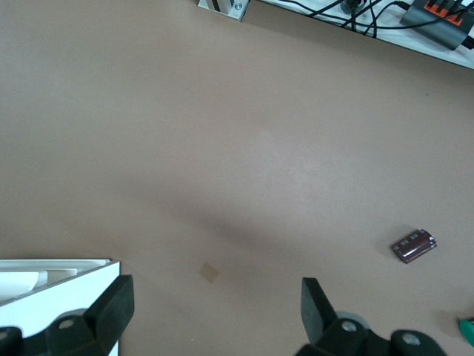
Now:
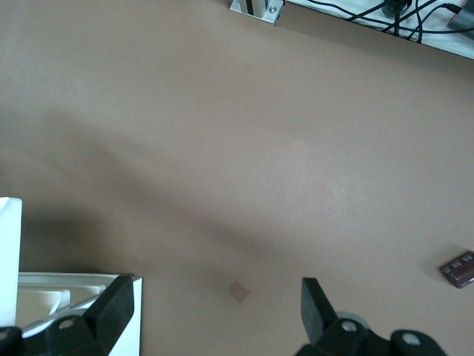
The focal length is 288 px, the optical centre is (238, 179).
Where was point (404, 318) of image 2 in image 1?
[359, 293]
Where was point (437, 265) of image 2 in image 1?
[389, 244]
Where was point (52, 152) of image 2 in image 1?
[32, 145]
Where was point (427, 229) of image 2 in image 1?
[381, 211]
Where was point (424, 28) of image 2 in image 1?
[378, 24]
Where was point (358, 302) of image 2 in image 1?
[318, 280]
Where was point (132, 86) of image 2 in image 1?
[106, 80]
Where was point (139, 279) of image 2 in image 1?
[116, 264]
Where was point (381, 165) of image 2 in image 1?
[339, 152]
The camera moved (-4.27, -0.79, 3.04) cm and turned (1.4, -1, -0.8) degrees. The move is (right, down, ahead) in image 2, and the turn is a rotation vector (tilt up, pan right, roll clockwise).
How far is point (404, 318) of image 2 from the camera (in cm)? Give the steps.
In image 1: (359, 293)
Lens distortion: small
Corrected for the turn = (359, 293) rotated by (-1.4, 1, 0.8) degrees = (365, 304)
Parallax in x = 365 − 404 = -39 px
Pixels from centre = 365 − 238 = 127 px
Depth = (focal length × move right − pixels from centre × move ahead) ÷ parallax = (288 × (-4.27) − 127 × 3.04) ÷ (-39) = (-1229.76 − 386.08) ÷ (-39) = -1615.84 ÷ (-39) = 41.4 cm
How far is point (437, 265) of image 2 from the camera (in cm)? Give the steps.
In image 1: (389, 244)
Lens distortion: small
Corrected for the turn = (389, 244) rotated by (-1.4, 1, 0.8) degrees = (395, 254)
Parallax in x = 395 − 437 = -42 px
Pixels from centre = 395 − 238 = 157 px
Depth = (focal length × move right − pixels from centre × move ahead) ÷ parallax = (288 × (-4.27) − 157 × 3.04) ÷ (-42) = (-1229.76 − 477.28) ÷ (-42) = -1707.04 ÷ (-42) = 40.6 cm
